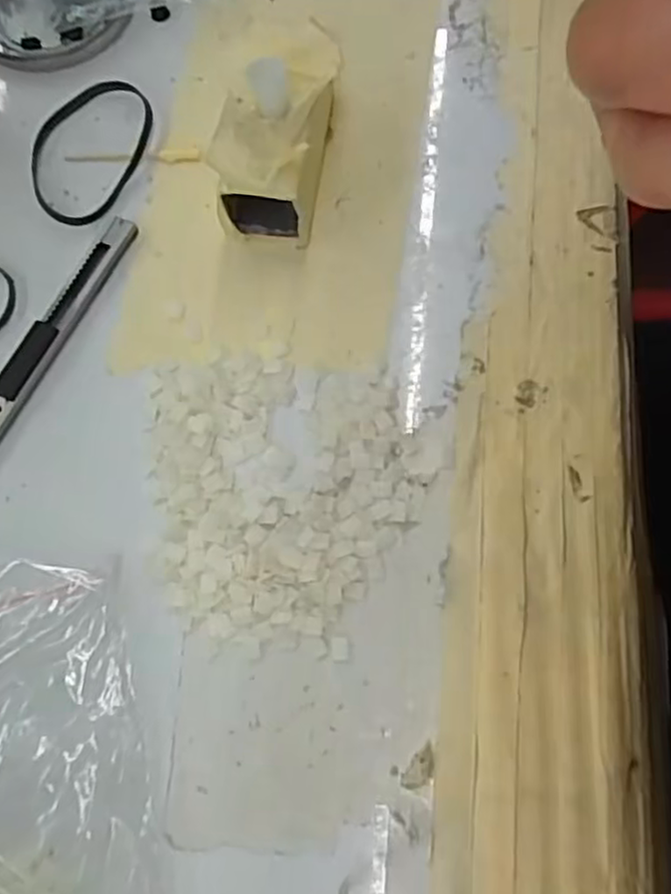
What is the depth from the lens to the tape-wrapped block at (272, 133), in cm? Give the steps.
Edge pixels: (289, 22), (246, 239)
True size across the view ~ 8.7 cm
Size in pixels = sqrt((289 - 246)**2 + (239 - 22)**2) = 221 px
Focal length ~ 700 px
Depth = focal length * true size / size in pixels = 700 * 8.7 / 221 = 27.6 cm
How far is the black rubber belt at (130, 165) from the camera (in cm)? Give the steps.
Edge pixels: (131, 83), (47, 215)
True size across the view ~ 6.7 cm
Size in pixels = sqrt((131 - 47)**2 + (215 - 83)**2) = 156 px
Depth = focal length * true size / size in pixels = 700 * 6.7 / 156 = 30.1 cm
